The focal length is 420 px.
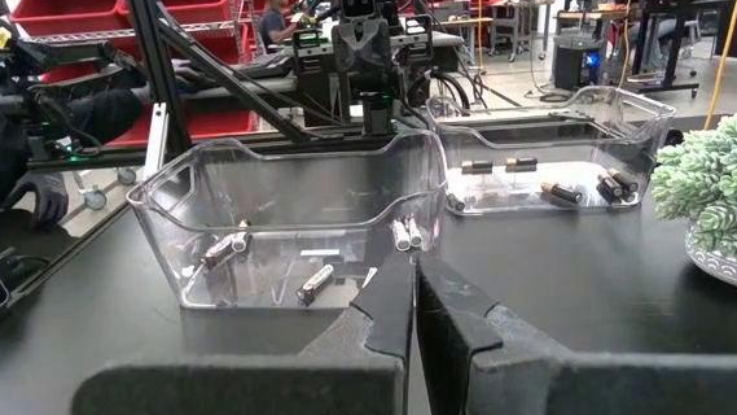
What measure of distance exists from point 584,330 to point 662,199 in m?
0.135

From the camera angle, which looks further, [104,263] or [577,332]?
[104,263]

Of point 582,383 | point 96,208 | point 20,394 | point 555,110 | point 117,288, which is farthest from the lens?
point 555,110

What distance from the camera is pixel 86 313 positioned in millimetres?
383

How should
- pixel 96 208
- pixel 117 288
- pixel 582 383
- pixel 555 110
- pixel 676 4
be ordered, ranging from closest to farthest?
pixel 582 383, pixel 117 288, pixel 96 208, pixel 555 110, pixel 676 4

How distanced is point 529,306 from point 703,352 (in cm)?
11.7

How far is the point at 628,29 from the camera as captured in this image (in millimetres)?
4201

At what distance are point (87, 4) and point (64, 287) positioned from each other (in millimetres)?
3131

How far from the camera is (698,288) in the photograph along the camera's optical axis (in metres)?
0.349

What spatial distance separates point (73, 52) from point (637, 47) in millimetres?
5053

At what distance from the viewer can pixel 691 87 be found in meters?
4.229

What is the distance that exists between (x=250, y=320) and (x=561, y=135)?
626 millimetres

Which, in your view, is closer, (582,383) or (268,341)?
(582,383)

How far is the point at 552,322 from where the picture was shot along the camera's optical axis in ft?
1.054

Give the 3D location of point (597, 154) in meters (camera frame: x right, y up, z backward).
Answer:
(0.345, 0.079, -0.627)

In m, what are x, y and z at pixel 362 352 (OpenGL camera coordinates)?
(-0.001, -0.020, -0.059)

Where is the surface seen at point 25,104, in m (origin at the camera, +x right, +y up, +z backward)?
(-0.602, 0.181, -0.730)

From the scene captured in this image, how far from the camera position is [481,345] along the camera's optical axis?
0.202 feet

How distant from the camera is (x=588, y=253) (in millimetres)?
405

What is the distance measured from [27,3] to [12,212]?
2831mm

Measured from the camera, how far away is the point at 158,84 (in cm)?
68.9

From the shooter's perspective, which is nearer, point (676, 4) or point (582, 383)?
point (582, 383)

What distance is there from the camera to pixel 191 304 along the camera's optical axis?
0.375 metres
